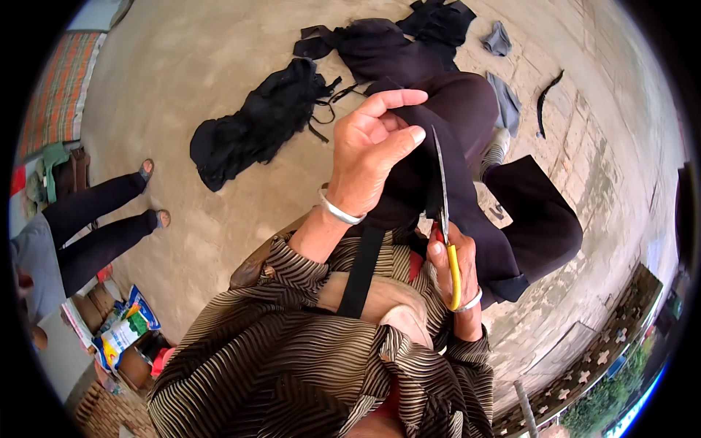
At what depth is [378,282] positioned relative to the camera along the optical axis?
0.999 feet

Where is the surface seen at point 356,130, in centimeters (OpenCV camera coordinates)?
(0.4, -7.6, 18.0)

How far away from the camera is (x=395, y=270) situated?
1.025 ft

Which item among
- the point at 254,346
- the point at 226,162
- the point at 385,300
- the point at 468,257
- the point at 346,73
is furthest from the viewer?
the point at 226,162

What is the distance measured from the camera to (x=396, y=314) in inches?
10.96

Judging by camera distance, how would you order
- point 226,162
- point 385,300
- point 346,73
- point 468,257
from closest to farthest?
point 468,257 < point 385,300 < point 346,73 < point 226,162

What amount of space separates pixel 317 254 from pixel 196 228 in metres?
0.95

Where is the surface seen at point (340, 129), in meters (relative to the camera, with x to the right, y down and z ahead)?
(-0.010, -0.079, 0.184)

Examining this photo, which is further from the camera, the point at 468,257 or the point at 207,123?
the point at 207,123

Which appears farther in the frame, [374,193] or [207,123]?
[207,123]

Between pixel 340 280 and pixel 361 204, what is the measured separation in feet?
0.52

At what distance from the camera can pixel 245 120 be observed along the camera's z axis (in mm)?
640

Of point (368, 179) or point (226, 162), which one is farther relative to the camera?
point (226, 162)

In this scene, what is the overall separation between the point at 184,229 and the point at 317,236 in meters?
1.05

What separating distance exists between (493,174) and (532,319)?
3.388ft

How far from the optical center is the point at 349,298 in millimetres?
290

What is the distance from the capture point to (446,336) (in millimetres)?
313

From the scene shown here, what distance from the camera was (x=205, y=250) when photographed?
36.88 inches

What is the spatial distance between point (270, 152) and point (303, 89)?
0.24 metres

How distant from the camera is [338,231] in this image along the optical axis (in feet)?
0.78

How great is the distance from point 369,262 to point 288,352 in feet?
0.57

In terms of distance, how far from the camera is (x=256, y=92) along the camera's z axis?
0.63 meters

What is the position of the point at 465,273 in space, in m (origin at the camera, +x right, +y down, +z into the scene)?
(0.139, 0.065, 0.244)
